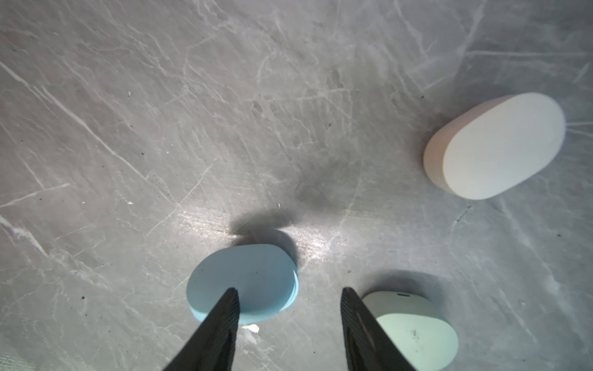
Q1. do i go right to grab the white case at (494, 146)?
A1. Yes.

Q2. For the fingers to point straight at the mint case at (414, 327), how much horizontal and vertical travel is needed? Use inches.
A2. Right: 3.0 inches, down: 1.8 inches.

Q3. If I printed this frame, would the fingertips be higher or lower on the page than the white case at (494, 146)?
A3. Lower.

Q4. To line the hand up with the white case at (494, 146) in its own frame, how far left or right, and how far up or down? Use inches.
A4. Right: 4.1 inches, up: 2.2 inches.

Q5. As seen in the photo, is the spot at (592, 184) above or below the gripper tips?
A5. Above.

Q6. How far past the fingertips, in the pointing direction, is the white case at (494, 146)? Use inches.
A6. 1.4 inches.

